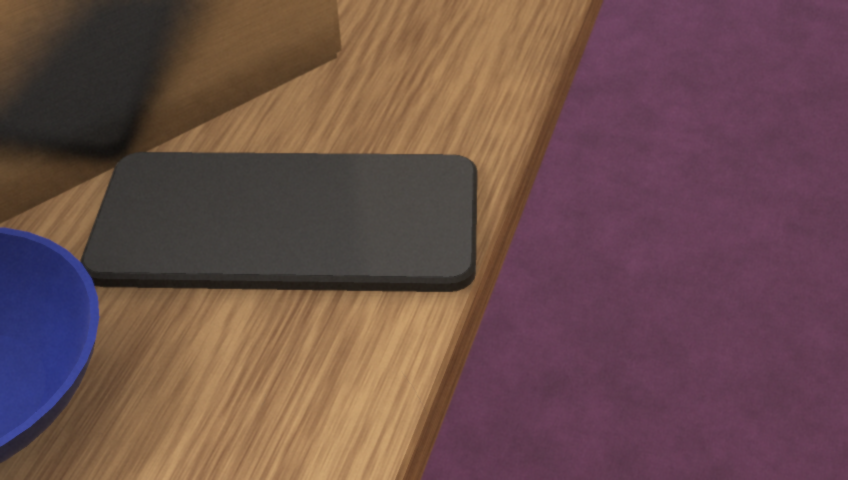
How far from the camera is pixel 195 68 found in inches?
19.25

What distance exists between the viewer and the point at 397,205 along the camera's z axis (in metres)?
0.455

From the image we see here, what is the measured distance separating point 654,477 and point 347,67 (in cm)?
87.4

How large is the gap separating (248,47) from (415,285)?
15.2cm

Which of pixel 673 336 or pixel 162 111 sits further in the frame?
pixel 673 336

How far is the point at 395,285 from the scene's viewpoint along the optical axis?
42.7 centimetres

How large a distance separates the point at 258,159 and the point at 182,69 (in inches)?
2.11

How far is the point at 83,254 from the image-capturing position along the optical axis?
440mm

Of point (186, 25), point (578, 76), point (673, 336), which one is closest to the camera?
point (186, 25)

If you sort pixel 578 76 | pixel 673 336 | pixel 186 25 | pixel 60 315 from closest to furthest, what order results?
1. pixel 60 315
2. pixel 186 25
3. pixel 673 336
4. pixel 578 76

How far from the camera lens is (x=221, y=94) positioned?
1.664 feet

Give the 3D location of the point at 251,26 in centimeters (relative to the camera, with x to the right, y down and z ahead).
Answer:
(-7.9, -9.7, 49.7)

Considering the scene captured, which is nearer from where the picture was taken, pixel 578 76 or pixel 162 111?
pixel 162 111

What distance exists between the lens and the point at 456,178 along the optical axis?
0.466 metres

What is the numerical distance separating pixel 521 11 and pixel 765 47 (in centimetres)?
141.9

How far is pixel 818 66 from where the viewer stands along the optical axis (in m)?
1.824

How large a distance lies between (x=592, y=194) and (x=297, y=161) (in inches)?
46.53

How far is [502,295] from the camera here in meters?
1.480

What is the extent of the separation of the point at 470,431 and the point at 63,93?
3.100 ft

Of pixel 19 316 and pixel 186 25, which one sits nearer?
pixel 19 316

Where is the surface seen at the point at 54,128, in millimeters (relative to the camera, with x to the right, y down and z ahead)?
(-155, -47, 457)

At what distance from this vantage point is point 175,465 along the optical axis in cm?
37.7

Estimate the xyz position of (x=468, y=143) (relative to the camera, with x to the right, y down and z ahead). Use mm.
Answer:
(20, -44, 494)
